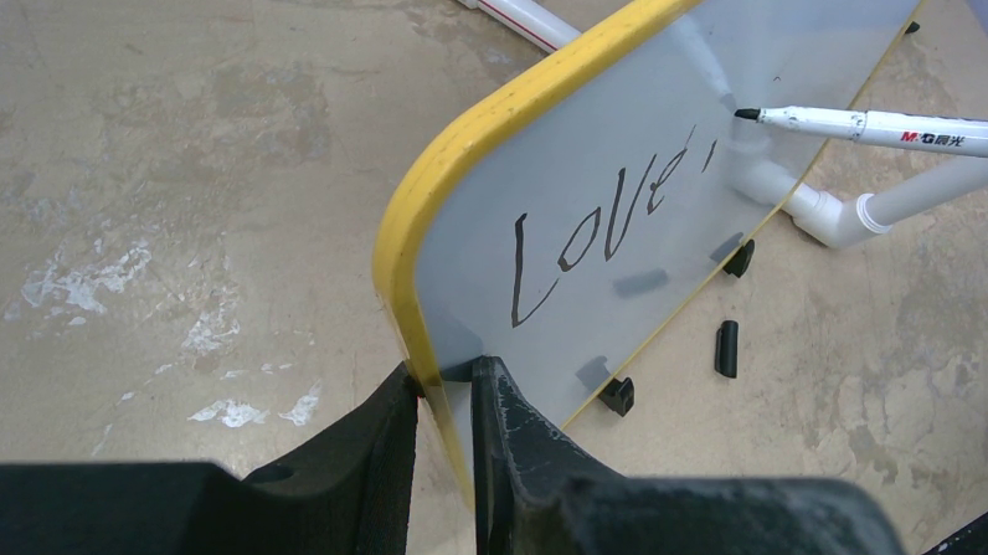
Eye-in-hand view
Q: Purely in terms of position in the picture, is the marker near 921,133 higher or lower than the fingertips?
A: higher
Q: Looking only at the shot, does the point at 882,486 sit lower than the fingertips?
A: yes
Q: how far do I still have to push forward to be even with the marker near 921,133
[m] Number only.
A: 0.052
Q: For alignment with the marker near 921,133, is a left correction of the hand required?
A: no
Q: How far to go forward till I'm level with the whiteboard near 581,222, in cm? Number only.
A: 1.9
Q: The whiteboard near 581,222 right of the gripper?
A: yes
